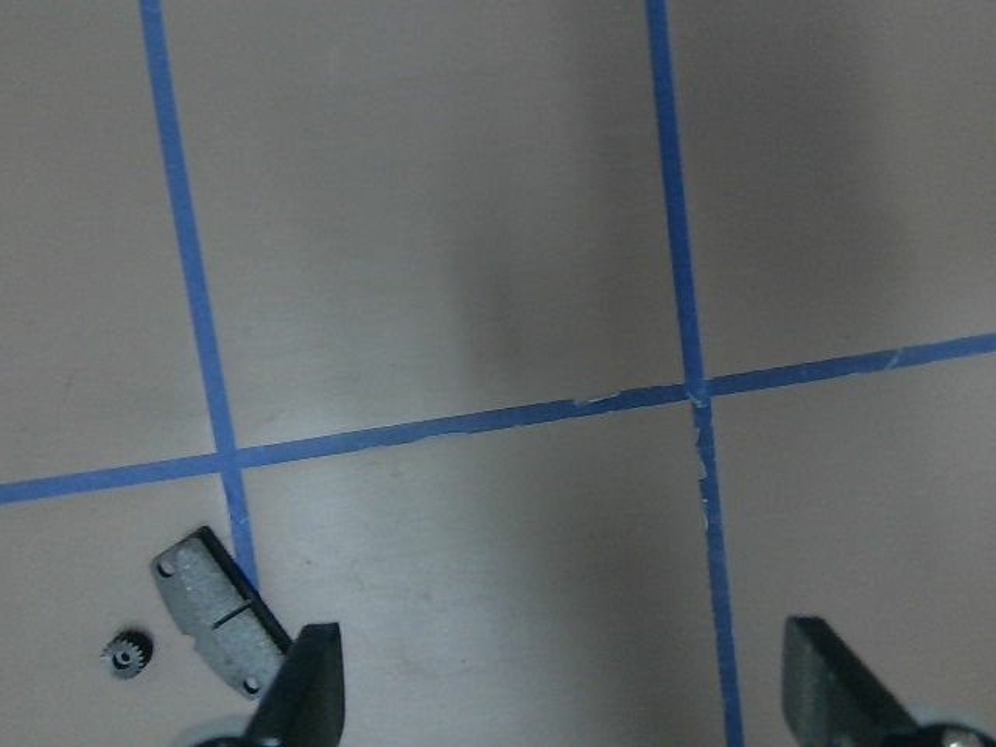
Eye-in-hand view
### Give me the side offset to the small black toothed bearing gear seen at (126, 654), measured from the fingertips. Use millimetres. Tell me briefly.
Looks like 206 mm left.

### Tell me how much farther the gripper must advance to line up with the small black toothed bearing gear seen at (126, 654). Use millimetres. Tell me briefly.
About 196 mm along the axis.

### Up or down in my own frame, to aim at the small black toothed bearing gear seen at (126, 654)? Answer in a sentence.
Shift down, then it points at the small black toothed bearing gear seen at (126, 654).

